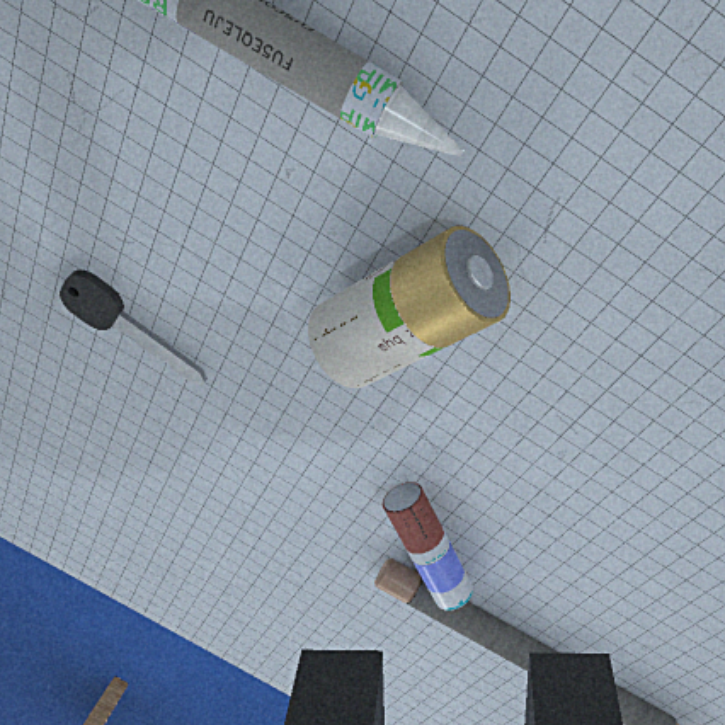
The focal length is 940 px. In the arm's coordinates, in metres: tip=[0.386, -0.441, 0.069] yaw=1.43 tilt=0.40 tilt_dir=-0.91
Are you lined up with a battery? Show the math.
Battery: pixel (411, 308)
Going straight down, the gripper lands at: (618, 220)
Gap right in the image ≈ -0.045 m
Gap up in the image ≈ -0.019 m
Image right, in the arm's axes = (cos(yaw), sin(yaw)) = (cos(1.43), sin(1.43)) = (0.140, 0.990)
Image up, in the arm's axes = (-sin(yaw), cos(yaw)) = (-0.990, 0.140)
Move = gap right × image right + gap up × image up = -0.045 × (0.140, 0.990) + (-0.019) × (-0.990, 0.140) = (0.013, -0.047) m
Goal = tip + move = (0.386, -0.441) + (0.013, -0.047) = (0.399, -0.488) m
Distance to move = √(0.013² + (-0.047)²) = 0.049 m
Lined up (within 0.02 m)? 0.049 ≥ 0.02, so no
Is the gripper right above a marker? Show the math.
Marker: pixel (310, 67)
Going straight down, the gripper lands at: (618, 220)
Gap right in the image ≈ -0.071 m
Gap up in the image ≈ 0.032 m
Image right, in the arm's axes = (cos(yaw), sin(yaw)) = (cos(1.43), sin(1.43)) = (0.140, 0.990)
Image up, in the arm's axes = (-sin(yaw), cos(yaw)) = (-0.990, 0.140)
Move = gap right × image right + gap up × image up = -0.071 × (0.140, 0.990) + 0.032 × (-0.990, 0.140) = (-0.042, -0.066) m
Goal = tip + move = (0.386, -0.441) + (-0.042, -0.066) = (0.344, -0.507) m
Distance to move = √((-0.042)² + (-0.066)²) = 0.078 m
Lined up (within 0.02 m)? 0.078 ≥ 0.02, so no
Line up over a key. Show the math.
Key: pixel (109, 313)
Going straight down, the gripper lands at: (618, 220)
Gap right in the image ≈ -0.154 m
Gap up in the image ≈ -0.064 m
Image right, in the arm's axes = (cos(yaw), sin(yaw)) = (cos(1.43), sin(1.43)) = (0.140, 0.990)
Image up, in the arm's axes = (-sin(yaw), cos(yaw)) = (-0.990, 0.140)
Move = gap right × image right + gap up × image up = -0.154 × (0.140, 0.990) + (-0.064) × (-0.990, 0.140) = (0.042, -0.161) m
Goal = tip + move = (0.386, -0.441) + (0.042, -0.161) = (0.428, -0.602) m
Distance to move = √(0.042² + (-0.161)²) = 0.166 m
Lined up before the move (within 0.02 m)? 0.166 ≥ 0.02, so no
